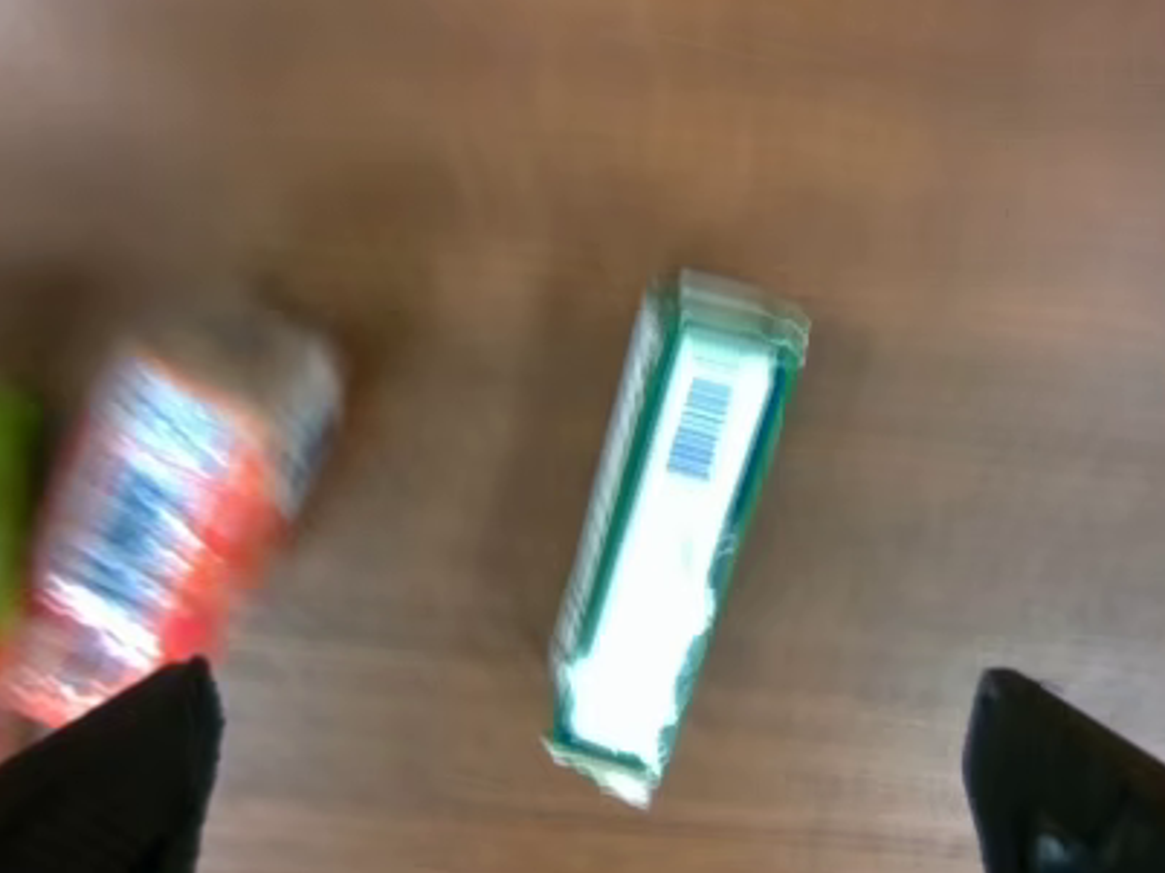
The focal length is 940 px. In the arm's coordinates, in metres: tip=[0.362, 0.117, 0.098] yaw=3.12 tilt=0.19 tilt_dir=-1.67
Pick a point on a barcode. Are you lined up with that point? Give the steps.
Barcode: pixel (705, 401)
Spot straight below the gripper: (584, 404)
Error right in the image ≈ 0.022 m
Error up in the image ≈ 0.009 m
Image right, in the arm's axes = (cos(yaw), sin(yaw)) = (cos(3.12), sin(3.12)) = (-1.000, 0.022)
Image up, in the arm's axes = (-sin(yaw), cos(yaw)) = (-0.022, -1.000)
Move = error right × image right + error up × image up = 0.022 × (-1.000, 0.022) + 0.009 × (-0.022, -1.000) = (-0.022, -0.009) m
Goal = tip + move = (0.362, 0.117) + (-0.022, -0.009) = (0.340, 0.108) m
Length of the move = √((-0.022)² + (-0.009)²) = 0.024 m
Lined up (within 0.02 m)? 0.024 ≥ 0.02, so no
